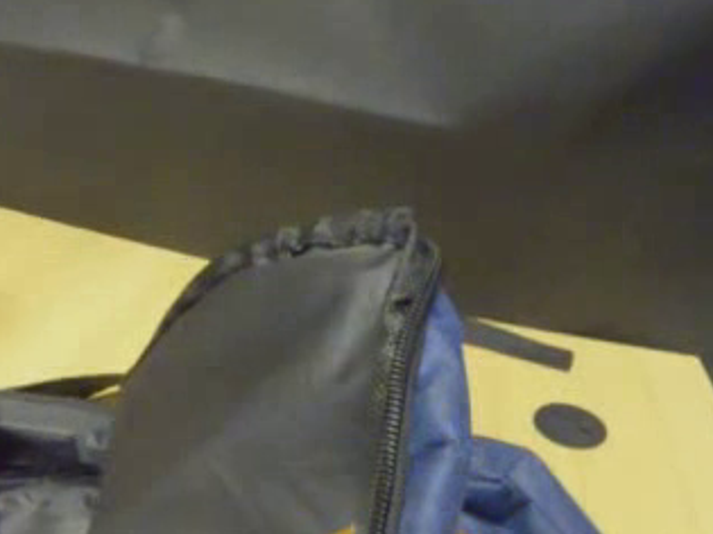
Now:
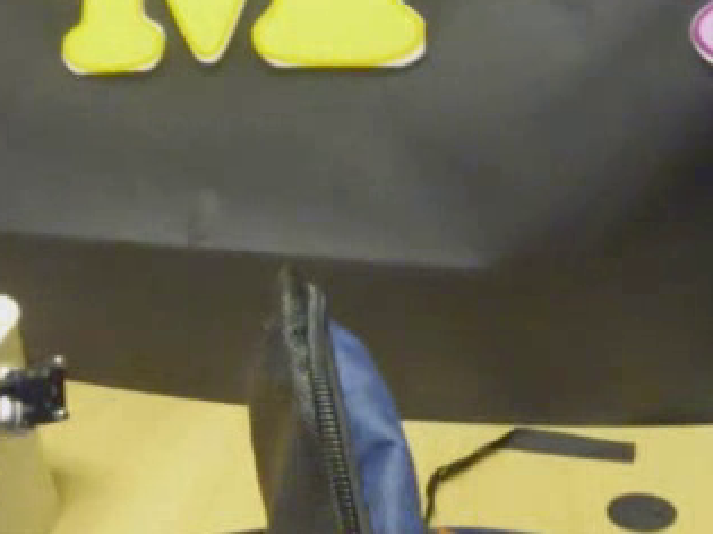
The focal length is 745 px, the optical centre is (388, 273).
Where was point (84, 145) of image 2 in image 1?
out of view
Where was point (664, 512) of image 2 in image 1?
[593, 430]
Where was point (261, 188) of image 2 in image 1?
[223, 21]
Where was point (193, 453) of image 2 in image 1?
[99, 295]
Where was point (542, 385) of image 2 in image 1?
[484, 269]
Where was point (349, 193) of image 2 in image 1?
[315, 35]
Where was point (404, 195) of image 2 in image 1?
[371, 44]
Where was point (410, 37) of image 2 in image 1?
out of view
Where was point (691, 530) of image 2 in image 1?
[620, 455]
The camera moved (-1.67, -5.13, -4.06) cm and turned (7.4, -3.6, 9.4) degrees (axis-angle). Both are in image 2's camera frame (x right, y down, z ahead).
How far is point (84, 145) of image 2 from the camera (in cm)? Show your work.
Match in image 1: out of view, so can't triangulate
Depth ~ 66.1 cm
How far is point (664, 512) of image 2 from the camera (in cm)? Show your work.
Match in image 1: (593, 430)
Lens distortion: too large to triangulate
Depth ~ 53.5 cm
